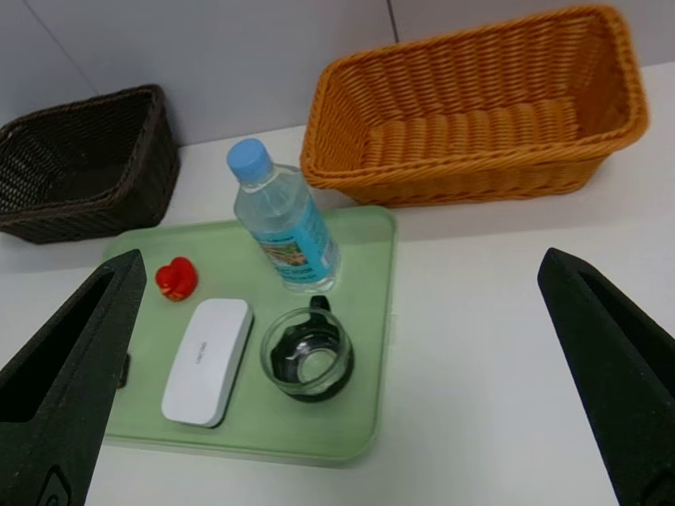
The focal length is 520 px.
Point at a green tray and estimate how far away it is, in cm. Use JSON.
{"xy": [318, 433], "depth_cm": 43.6}
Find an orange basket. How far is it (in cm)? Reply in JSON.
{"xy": [483, 113], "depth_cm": 55.9}
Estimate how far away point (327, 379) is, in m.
0.422
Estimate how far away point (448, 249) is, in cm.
48.8
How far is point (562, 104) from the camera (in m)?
0.525
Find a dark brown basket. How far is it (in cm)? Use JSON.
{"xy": [72, 183], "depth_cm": 77.7}
